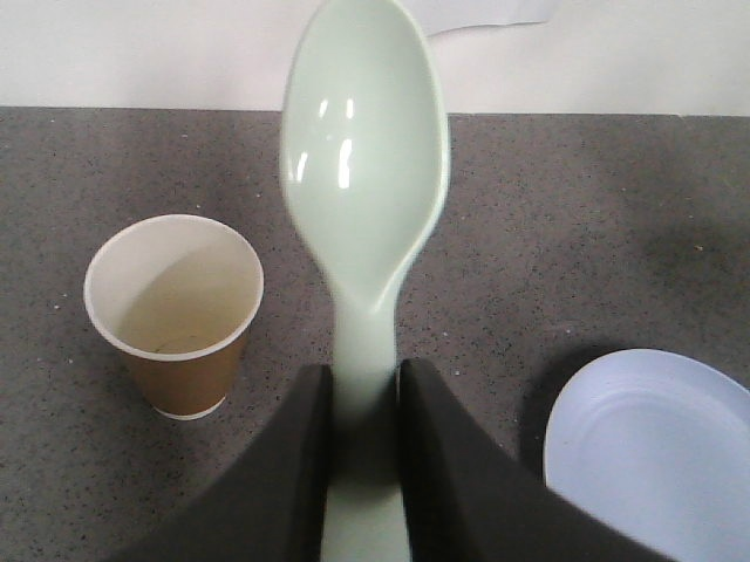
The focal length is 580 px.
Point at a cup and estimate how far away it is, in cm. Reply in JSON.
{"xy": [172, 286], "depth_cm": 36.4}
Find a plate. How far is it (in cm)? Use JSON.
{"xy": [647, 441], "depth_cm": 43.6}
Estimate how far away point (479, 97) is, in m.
0.62
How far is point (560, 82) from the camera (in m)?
0.63
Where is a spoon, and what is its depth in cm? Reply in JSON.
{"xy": [366, 151], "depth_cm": 13.2}
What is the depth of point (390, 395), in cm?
11.1
